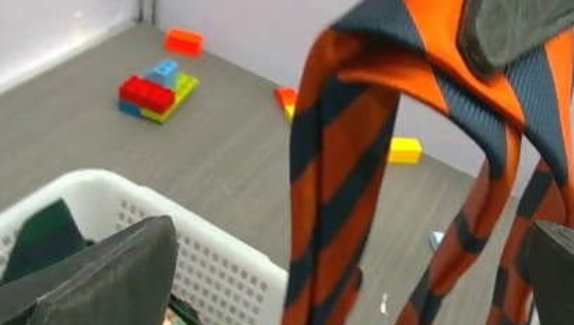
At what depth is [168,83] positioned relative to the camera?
32.46 inches

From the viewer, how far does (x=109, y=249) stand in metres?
0.12

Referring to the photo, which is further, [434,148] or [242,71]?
[242,71]

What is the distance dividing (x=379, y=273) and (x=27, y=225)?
363mm

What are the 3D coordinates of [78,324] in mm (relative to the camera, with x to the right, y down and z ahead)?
(-34, 26, 104)

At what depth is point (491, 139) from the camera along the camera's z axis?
0.14 m

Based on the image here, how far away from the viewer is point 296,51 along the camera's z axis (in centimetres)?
93.7

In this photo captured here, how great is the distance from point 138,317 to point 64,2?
84.6 cm

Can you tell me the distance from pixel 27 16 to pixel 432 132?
1.881ft

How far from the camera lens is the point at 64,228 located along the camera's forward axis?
517mm

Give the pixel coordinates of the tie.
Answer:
[327,169]

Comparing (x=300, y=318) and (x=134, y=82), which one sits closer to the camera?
(x=300, y=318)

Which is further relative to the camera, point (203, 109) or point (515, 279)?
point (203, 109)

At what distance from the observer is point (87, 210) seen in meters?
0.59

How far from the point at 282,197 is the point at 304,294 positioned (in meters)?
0.59

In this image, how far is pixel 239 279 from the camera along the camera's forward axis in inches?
21.61

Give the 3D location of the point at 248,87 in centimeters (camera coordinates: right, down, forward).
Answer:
(-5.5, -11.1, 91.9)

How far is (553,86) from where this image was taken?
15.0cm
